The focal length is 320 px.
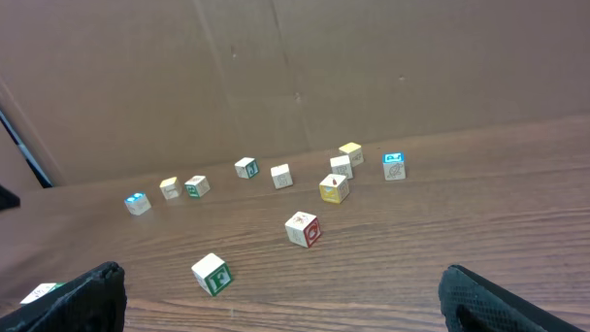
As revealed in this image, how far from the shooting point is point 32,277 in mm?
490

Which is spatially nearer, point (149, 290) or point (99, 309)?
point (99, 309)

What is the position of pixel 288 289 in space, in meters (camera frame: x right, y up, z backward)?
(-0.007, -0.132, -0.336)

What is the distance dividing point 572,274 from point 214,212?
449 millimetres

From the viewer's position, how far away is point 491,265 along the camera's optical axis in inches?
11.79

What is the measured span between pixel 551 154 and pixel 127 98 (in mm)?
793

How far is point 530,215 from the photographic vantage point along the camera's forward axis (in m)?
0.34

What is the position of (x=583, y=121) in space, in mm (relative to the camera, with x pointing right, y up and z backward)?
(443, 68, -485)

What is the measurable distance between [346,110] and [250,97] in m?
0.19

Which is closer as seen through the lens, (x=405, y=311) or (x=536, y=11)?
(x=405, y=311)

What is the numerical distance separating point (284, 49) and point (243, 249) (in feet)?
1.17

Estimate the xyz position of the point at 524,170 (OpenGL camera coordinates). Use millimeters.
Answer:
(302, -6, -415)

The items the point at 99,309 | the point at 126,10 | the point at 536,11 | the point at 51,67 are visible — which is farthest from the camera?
the point at 51,67

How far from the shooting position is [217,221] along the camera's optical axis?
496 mm

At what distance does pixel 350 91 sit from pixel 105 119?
59.5 centimetres

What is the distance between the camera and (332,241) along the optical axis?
388mm

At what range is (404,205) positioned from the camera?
1.358 ft

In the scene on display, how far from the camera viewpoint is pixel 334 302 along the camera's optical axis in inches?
12.10

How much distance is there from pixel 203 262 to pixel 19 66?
2.521 feet

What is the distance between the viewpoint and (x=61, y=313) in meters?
0.07

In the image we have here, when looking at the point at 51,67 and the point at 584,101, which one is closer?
the point at 584,101

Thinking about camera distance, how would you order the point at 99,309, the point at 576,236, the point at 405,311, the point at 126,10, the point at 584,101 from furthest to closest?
the point at 126,10
the point at 584,101
the point at 576,236
the point at 405,311
the point at 99,309

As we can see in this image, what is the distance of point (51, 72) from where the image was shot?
0.73m
